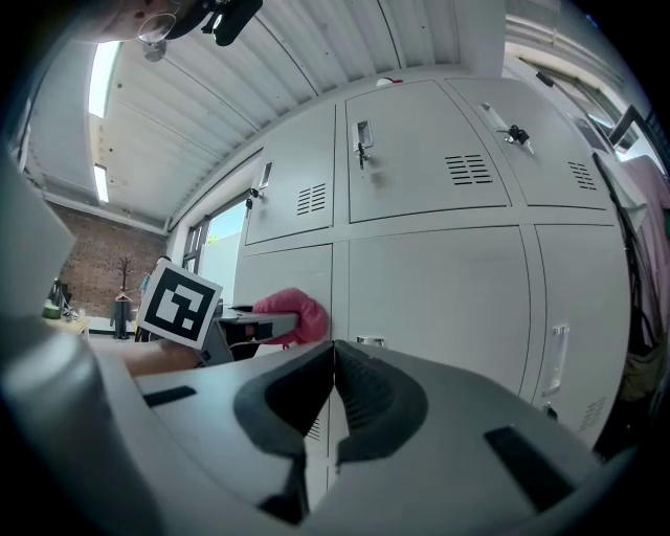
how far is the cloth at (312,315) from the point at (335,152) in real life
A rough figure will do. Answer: 34cm.
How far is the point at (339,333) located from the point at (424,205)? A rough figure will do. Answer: 24cm.
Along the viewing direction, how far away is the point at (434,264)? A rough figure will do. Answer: 19cm.
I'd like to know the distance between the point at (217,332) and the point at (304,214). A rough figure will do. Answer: 26cm.
